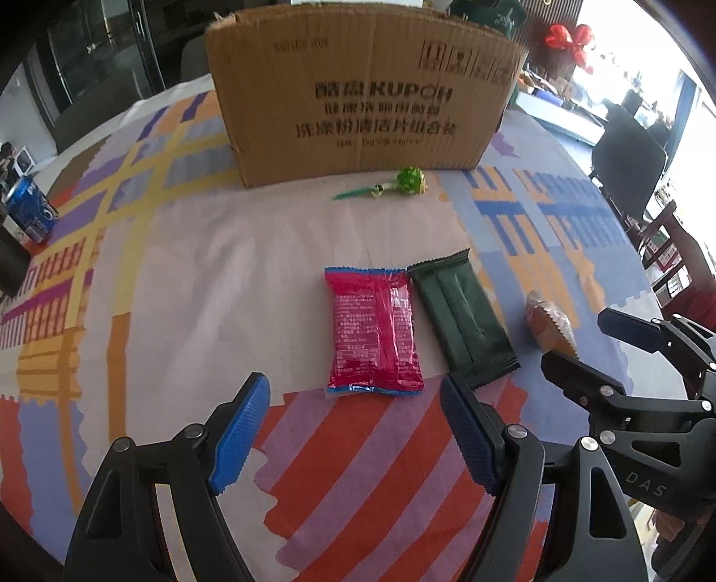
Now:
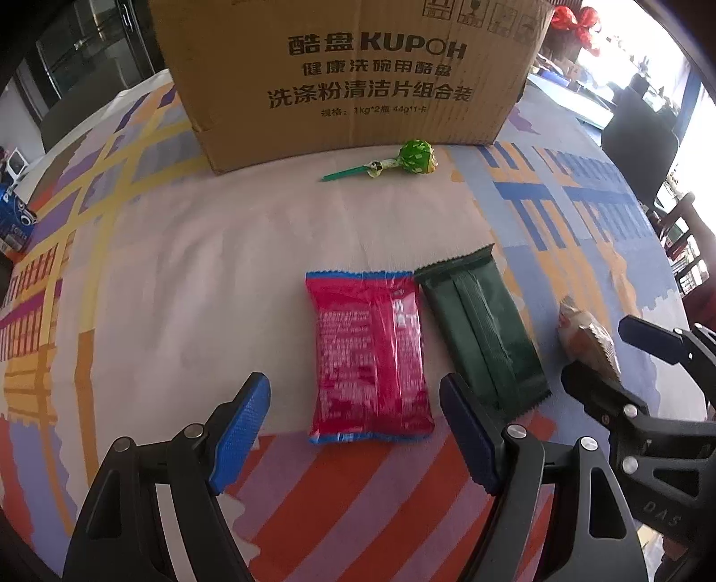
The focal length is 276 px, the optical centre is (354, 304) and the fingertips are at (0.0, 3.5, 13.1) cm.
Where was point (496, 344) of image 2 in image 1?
[470, 324]
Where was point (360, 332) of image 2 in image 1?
[367, 310]
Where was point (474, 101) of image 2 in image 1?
[458, 134]
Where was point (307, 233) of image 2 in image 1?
[323, 239]
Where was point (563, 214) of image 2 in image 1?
[535, 226]
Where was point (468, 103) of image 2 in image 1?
[454, 136]
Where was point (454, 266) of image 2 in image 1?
[438, 265]
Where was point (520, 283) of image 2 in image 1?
[493, 280]
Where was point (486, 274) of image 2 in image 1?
[463, 272]
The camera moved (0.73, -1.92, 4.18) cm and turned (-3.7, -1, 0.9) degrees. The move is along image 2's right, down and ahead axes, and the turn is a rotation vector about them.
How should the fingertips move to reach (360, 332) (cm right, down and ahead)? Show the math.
Same point in image 1: (367, 310)
Lens distortion: small
Corrected for the turn = (367, 310) rotated by (3.7, 1, -0.9) degrees = (372, 292)
Parallax in y = 292 - 332 = -40 px
Pixels from centre = 292 - 304 = -12 px
Depth = (focal length * move down - pixels from centre * move ahead) / parallax = (276 * (-1.92) - (-12) * 4.18) / (-40) = (-529.92 - (-50.16)) / (-40) = -479.76 / (-40) = 12.0 cm
Right of the camera = (x - centre x) * depth / focal length = (360 - 354) * 12.0 / 276 = 0.3 cm
Down from the camera = (y - centre y) * depth / focal length = (332 - 304) * 12.0 / 276 = 1.2 cm
From the fingertips = (right, down, depth) - fingertips = (0.3, 1.2, 12.0) - (0.0, 3.5, 13.1) = (0.3, -2.3, -1.1) cm
If I closed now, would that point be between the fingertips? no
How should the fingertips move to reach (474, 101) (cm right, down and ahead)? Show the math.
Same point in image 1: (458, 134)
Lens distortion: too large to triangulate
Estimated depth ≈ 14.2 cm
Right of the camera ≈ 8.5 cm
Down from the camera ≈ -14.4 cm
From the fingertips = (right, down, depth) - fingertips = (8.5, -14.4, 14.2) - (0.0, 3.5, 13.1) = (8.5, -17.9, 1.1) cm
If I closed now, would that point be between the fingertips? no
